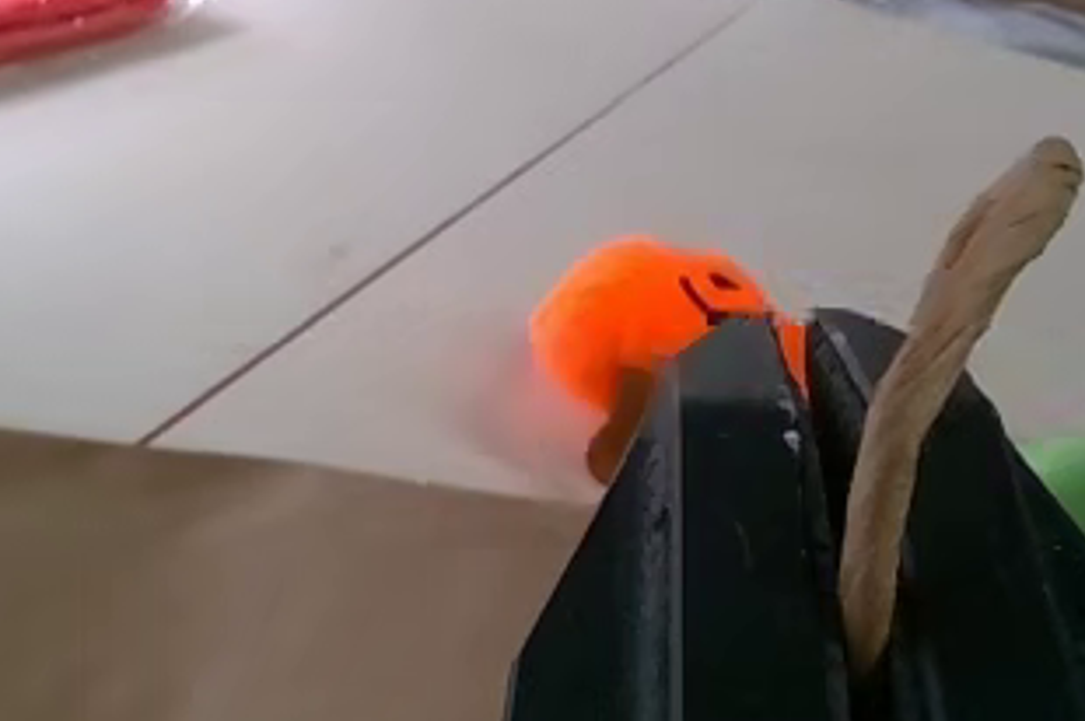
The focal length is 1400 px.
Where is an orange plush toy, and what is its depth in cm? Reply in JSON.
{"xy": [631, 306], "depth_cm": 36.3}
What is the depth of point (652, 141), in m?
0.551
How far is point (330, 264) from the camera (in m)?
0.442
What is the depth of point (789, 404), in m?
0.078
